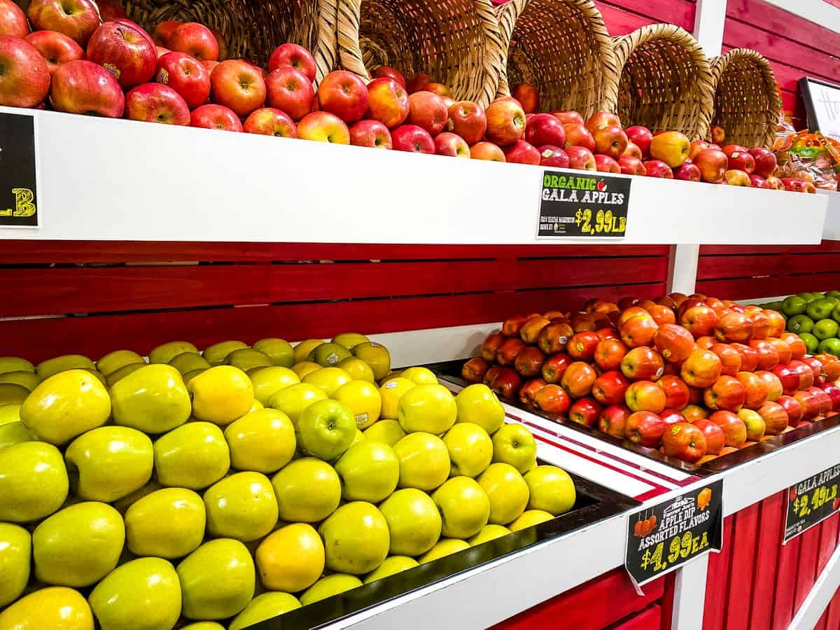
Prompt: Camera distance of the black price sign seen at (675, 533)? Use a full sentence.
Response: The black price sign seen at (675, 533) sits 116.7 cm from the camera.

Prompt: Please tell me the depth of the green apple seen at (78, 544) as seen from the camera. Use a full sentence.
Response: The range from the camera to the green apple seen at (78, 544) is 84.8 cm.

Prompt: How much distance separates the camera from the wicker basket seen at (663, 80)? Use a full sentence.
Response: Relative to the camera, the wicker basket seen at (663, 80) sits at a depth of 179.1 cm.

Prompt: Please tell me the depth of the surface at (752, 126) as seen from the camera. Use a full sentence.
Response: In camera coordinates, the surface at (752, 126) has a depth of 193.9 cm.

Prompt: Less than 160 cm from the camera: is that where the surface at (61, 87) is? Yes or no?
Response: Yes.

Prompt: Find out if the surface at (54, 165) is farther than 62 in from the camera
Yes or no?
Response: No.

